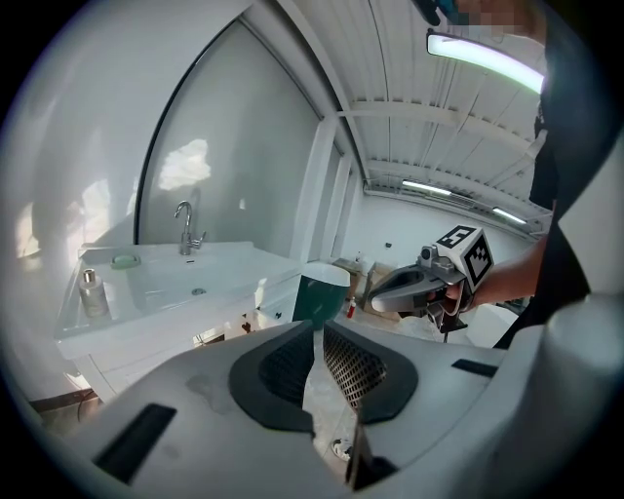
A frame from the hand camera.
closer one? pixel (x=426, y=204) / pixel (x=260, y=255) Pixel (x=260, y=255)
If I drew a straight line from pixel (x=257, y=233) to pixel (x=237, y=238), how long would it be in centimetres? 23 centimeters
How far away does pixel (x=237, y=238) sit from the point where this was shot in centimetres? 110 centimeters
